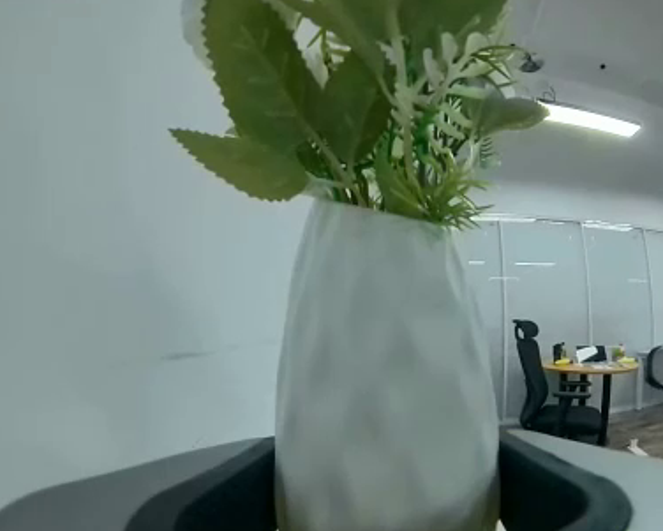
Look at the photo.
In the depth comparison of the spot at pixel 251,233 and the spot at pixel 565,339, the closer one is the spot at pixel 251,233.
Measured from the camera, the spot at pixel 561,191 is 2.88 m away.
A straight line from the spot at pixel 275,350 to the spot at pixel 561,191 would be 4.23 m long.
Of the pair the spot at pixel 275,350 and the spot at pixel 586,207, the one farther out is the spot at pixel 586,207.
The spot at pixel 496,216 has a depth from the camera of 3.09 m.
